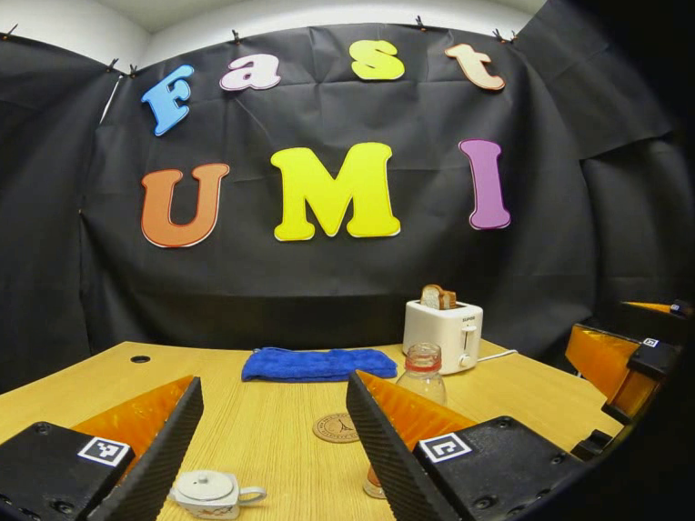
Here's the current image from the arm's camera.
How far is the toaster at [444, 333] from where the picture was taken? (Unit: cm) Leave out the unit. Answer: 54.8
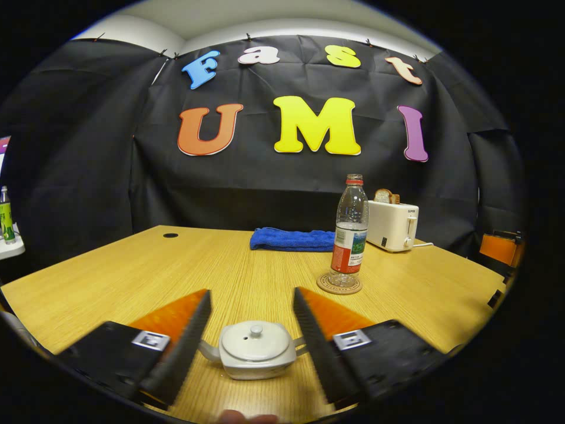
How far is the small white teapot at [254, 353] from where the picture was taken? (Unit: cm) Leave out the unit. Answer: 8.3
